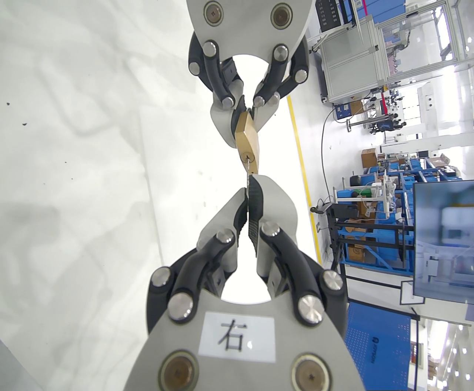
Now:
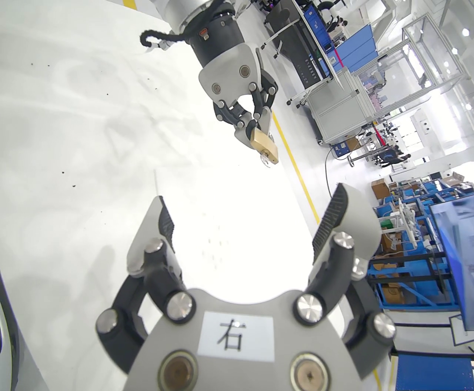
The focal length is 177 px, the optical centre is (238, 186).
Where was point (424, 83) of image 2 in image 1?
[446, 55]
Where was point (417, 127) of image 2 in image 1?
[420, 101]
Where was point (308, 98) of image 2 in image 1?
[322, 45]
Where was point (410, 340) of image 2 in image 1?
[363, 293]
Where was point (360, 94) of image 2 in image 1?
[379, 52]
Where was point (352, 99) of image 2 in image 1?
[369, 55]
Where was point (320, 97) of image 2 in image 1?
[335, 46]
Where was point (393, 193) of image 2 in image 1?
[380, 164]
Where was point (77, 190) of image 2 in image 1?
[29, 127]
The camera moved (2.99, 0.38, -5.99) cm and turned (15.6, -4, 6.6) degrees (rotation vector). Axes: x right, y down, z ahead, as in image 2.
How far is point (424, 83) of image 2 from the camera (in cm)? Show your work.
Same point in image 1: (446, 55)
Lens distortion: too large to triangulate
Depth by eye ≈ 213.5 cm
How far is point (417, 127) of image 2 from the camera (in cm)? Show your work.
Same point in image 1: (420, 101)
Lens distortion: too large to triangulate
Depth by eye ≈ 497.2 cm
